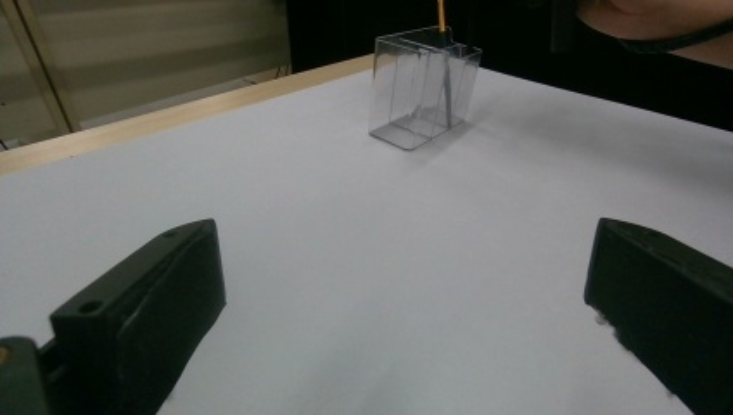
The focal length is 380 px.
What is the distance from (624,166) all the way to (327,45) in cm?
130.0

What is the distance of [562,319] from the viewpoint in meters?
0.232

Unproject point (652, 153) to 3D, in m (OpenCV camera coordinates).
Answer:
(0.338, -0.065, 0.440)

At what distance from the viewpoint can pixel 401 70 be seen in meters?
0.352

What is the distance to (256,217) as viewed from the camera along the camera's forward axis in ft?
0.941

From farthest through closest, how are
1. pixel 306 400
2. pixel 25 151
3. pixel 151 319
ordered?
pixel 25 151, pixel 306 400, pixel 151 319

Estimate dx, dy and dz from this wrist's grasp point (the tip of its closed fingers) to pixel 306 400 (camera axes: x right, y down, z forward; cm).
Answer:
(-3.8, 8.5, 6.5)

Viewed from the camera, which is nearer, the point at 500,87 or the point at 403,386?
the point at 403,386

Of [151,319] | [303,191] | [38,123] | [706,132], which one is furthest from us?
[38,123]

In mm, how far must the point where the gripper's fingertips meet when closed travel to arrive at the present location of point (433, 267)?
154

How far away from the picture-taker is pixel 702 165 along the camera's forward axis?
1.390 ft

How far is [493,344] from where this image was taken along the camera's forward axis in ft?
0.697

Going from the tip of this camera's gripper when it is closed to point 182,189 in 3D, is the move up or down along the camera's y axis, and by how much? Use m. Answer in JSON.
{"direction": "up", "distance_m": 0.023}

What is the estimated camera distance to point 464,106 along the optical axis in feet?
1.454

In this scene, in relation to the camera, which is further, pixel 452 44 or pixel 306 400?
pixel 452 44

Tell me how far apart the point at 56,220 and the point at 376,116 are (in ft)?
0.936

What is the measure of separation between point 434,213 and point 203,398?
0.677 ft

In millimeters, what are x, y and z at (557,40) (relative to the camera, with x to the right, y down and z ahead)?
(213, -187, 417)

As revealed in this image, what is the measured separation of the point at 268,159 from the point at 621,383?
0.311 m

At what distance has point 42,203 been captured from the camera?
27.6 centimetres

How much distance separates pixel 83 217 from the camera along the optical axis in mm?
269

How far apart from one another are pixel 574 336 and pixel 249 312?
19.2 cm

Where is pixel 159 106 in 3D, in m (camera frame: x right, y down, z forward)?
(-0.824, -0.404, 1.482)

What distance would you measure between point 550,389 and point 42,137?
5.075 ft

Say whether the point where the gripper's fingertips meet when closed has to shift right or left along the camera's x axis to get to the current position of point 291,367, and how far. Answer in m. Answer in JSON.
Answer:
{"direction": "left", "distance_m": 0.048}

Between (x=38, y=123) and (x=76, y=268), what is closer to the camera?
(x=76, y=268)

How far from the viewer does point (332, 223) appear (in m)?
0.287
